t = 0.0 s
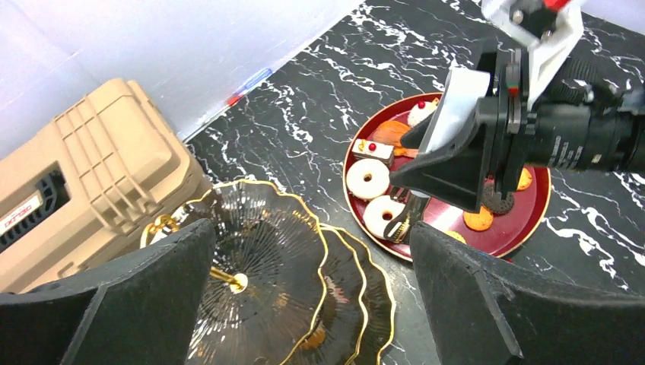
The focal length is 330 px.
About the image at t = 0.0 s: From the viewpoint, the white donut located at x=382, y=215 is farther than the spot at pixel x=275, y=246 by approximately 21.5 centimetres.
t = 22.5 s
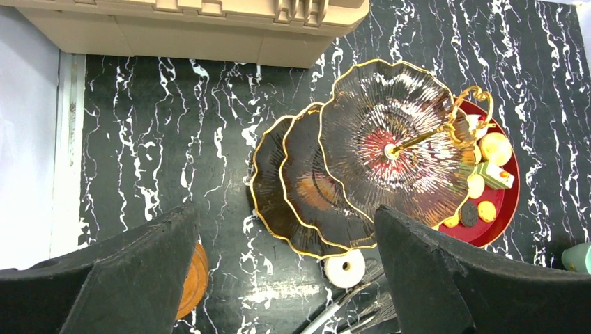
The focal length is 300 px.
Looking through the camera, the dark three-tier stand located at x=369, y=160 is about 27.8 centimetres away.
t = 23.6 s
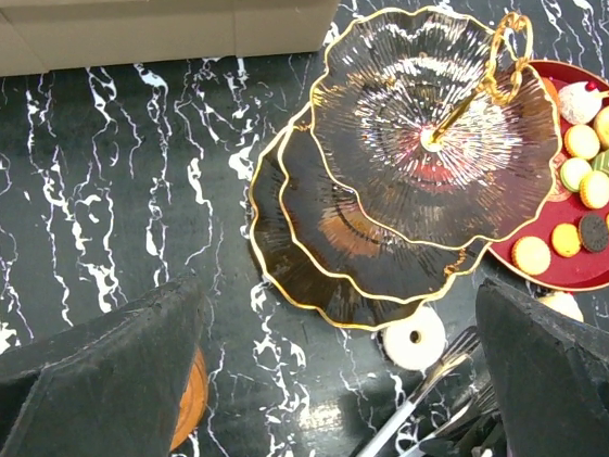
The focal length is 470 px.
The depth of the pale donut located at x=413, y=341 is 51.0 centimetres.
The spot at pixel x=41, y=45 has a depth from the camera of 47.4 centimetres.
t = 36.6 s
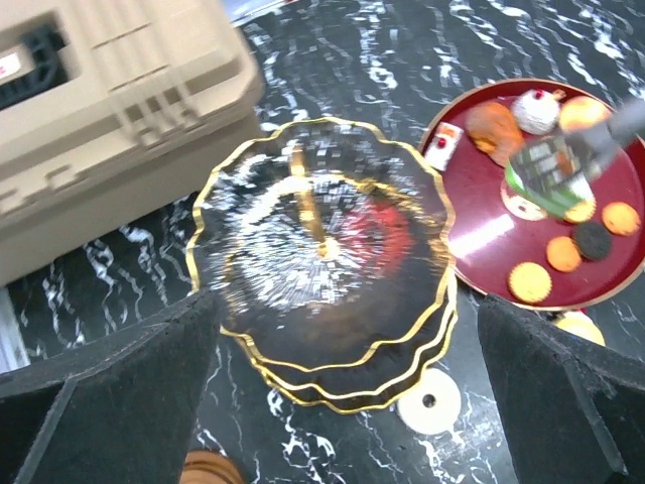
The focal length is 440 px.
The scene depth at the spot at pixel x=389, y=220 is 29.6 centimetres.
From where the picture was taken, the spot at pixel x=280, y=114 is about 60.4 centimetres away.
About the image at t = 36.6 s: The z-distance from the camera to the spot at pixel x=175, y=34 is 38.6 centimetres.
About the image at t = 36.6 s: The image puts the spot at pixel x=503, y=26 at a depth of 60.6 centimetres.
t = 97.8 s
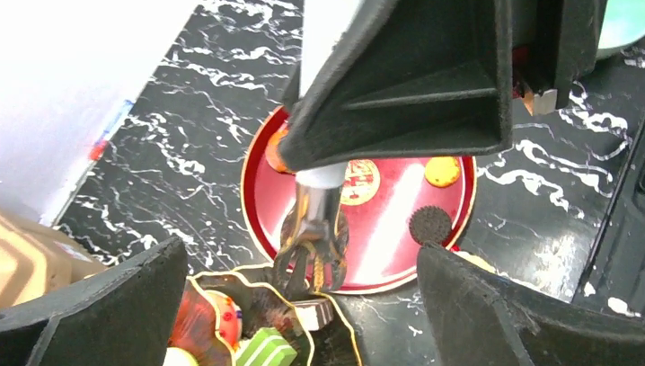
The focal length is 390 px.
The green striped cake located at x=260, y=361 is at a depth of 32.4 centimetres.
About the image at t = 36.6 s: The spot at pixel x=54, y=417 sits 7.1 centimetres from the camera.
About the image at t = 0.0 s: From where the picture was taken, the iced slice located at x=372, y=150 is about 53.1 centimetres away.
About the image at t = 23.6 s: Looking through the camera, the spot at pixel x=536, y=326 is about 9.8 centimetres away.
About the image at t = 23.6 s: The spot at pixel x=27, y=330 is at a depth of 48.4 centimetres.
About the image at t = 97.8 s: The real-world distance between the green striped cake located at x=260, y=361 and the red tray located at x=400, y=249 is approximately 22.5 centimetres.
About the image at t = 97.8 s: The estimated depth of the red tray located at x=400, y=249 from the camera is 47.8 centimetres.
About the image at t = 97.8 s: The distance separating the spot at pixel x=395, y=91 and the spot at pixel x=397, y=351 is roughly 39.2 centimetres.
